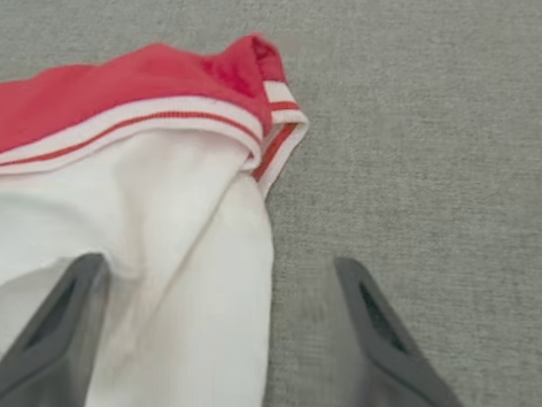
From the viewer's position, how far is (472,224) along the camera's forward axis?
18.1cm

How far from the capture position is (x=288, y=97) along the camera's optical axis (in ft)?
0.656

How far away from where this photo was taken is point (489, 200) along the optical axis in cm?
18.7

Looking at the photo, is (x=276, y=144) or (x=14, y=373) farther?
(x=276, y=144)

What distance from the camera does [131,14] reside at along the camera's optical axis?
0.257m

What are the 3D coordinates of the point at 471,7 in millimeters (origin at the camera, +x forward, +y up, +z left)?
(252, 86, -88)

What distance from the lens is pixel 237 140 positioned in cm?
16.2

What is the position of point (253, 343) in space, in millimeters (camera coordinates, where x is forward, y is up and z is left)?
(140, -34, 4)

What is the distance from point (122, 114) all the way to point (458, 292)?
0.109m

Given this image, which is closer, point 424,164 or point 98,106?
point 98,106

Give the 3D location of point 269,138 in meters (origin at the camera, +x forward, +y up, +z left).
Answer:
(0.193, 0.022, 0.001)

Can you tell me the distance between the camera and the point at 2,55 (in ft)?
0.787

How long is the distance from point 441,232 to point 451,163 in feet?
0.093

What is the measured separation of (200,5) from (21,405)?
22.1cm

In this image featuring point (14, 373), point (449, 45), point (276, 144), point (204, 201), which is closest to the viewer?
point (14, 373)

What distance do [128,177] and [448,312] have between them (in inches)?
3.82

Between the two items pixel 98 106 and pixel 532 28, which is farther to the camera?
pixel 532 28

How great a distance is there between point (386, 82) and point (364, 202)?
0.193ft

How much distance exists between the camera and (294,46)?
234mm

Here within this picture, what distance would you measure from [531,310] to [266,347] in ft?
0.255

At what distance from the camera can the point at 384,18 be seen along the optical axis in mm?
247

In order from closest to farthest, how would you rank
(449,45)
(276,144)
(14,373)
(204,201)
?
(14,373), (204,201), (276,144), (449,45)

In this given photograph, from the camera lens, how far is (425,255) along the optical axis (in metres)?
0.175
